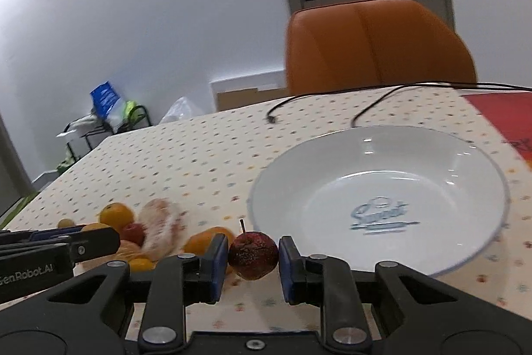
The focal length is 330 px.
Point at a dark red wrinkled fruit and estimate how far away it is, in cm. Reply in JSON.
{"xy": [254, 250], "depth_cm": 12.5}
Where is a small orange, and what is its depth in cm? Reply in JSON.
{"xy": [116, 215], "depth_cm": 30.3}
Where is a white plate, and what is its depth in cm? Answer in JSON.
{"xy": [416, 198], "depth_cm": 25.7}
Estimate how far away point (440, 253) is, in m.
0.195
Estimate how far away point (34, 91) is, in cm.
207.4
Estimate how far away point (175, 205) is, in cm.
32.2
